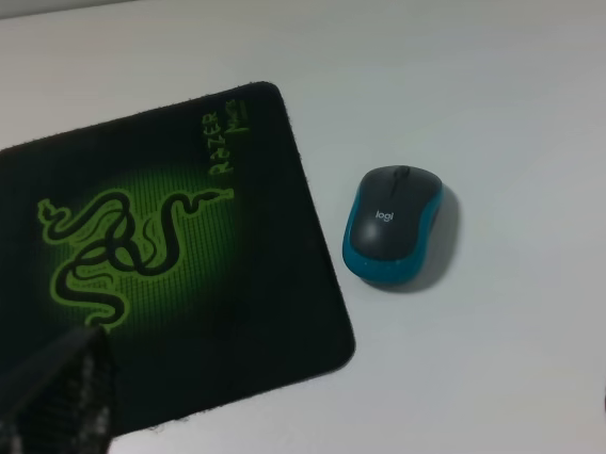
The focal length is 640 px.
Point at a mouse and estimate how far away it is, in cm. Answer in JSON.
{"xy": [397, 201], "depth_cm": 40.6}
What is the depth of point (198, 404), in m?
0.38
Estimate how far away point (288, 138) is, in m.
0.50
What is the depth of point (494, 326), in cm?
38.5
